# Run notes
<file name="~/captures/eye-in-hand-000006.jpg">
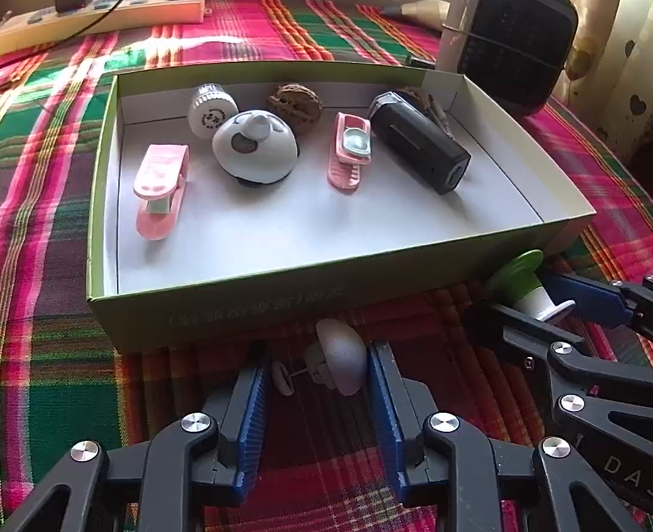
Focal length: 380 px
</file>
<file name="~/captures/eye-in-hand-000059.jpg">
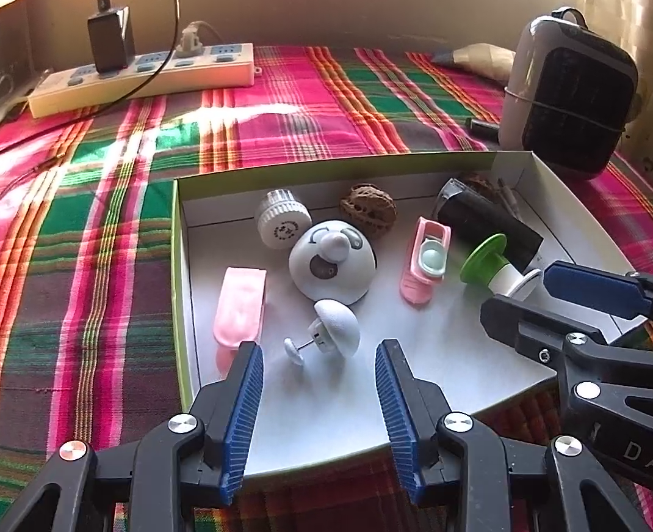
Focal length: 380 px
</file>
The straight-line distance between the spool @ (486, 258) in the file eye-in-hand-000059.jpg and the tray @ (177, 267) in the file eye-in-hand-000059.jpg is 14.4 centimetres.
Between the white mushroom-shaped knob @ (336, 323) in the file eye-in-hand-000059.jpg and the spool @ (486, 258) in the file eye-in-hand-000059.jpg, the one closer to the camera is the white mushroom-shaped knob.
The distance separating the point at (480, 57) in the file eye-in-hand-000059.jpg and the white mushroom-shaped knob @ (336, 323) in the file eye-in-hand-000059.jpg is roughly 44.9 centimetres.
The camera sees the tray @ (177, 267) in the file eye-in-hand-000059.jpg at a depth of 14.9 centimetres.
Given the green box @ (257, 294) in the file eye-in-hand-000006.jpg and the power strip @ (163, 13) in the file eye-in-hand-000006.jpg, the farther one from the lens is the power strip.
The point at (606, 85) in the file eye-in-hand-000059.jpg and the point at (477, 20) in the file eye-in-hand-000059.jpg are 37.1 centimetres apart.
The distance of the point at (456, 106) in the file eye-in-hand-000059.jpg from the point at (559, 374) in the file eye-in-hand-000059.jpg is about 33.1 centimetres.
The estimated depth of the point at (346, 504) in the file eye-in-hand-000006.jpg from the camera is 10.4 centimetres.
